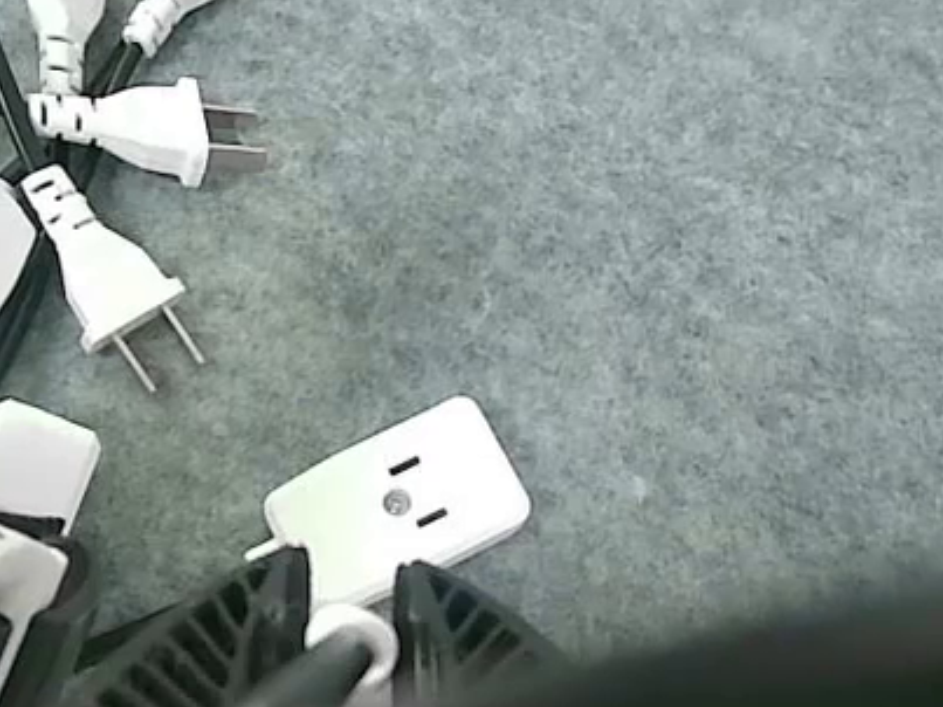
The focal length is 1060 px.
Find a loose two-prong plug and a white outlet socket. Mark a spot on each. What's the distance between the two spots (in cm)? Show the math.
Loose two-prong plug: pixel (111, 277), depth ≈ 22.9 cm
White outlet socket: pixel (396, 499), depth ≈ 21.8 cm
Offset across the image ≈ 7.7 cm
Depth offset = 22.9 - 21.8 = 1.1 cm
Straight-line distance = sqrt(offset across the image^2 + depth offset^2) = sqrt(7.7^2 + 1.1^2) = 7.8 cm
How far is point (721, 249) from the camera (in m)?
0.273
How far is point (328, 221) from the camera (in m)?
0.261
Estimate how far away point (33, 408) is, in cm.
23.3
